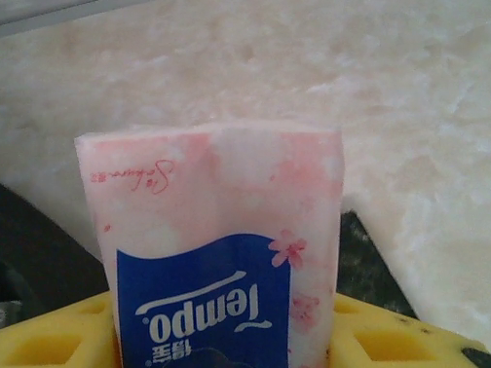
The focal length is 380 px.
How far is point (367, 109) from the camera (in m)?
0.316
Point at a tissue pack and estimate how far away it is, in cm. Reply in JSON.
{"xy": [217, 218], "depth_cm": 6.6}
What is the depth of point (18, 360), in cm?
6.6
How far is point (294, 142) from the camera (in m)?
0.066
